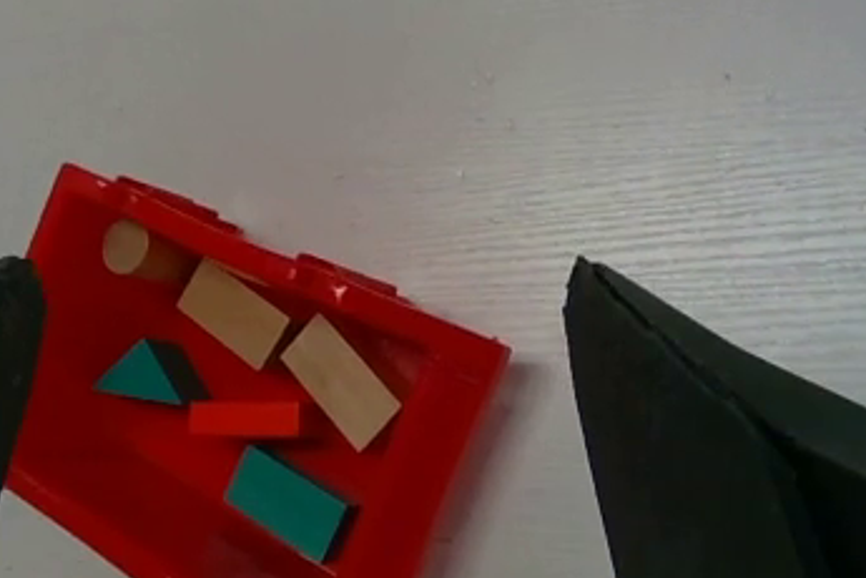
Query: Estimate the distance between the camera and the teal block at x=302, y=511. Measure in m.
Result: 0.378 m.
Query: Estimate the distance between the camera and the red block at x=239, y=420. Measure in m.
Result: 0.387 m.
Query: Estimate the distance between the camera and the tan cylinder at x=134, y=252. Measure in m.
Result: 0.396 m.
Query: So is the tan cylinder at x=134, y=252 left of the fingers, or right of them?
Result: Left.
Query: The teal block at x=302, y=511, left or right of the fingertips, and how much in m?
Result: 0.010 m to the left.
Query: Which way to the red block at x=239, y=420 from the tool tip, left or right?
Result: Left.
